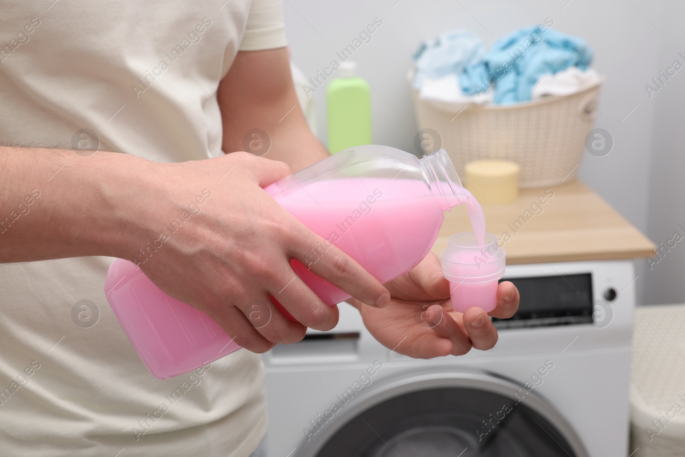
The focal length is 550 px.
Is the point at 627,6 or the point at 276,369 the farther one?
the point at 627,6

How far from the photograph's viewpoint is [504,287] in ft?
1.82

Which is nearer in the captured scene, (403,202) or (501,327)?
(403,202)

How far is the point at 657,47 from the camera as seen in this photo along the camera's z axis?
5.29 ft

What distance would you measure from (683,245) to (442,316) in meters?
1.33

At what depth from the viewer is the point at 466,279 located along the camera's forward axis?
568mm

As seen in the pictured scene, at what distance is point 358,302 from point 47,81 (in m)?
0.42

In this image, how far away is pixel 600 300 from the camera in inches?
44.6

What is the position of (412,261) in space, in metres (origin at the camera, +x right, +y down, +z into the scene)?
(0.07, 0.03, 0.54)

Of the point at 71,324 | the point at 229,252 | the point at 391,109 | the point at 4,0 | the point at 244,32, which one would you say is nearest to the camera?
the point at 229,252

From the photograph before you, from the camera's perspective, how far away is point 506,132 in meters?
1.32

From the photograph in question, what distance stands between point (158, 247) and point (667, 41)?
1658mm

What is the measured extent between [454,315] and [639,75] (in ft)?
4.53

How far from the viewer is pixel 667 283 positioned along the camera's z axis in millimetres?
1700

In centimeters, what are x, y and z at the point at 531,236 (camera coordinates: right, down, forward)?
(40, 2, 118)

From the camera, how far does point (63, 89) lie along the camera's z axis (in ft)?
1.78

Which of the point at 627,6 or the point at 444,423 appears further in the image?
the point at 627,6

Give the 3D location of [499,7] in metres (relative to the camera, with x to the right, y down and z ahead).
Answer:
(0.44, -0.62, 1.57)

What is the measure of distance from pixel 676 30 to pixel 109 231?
5.38 feet

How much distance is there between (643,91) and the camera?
65.5 inches

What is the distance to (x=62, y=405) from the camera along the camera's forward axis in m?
0.58

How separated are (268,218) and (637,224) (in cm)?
169

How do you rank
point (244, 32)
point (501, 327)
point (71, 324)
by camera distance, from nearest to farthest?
point (71, 324) → point (244, 32) → point (501, 327)
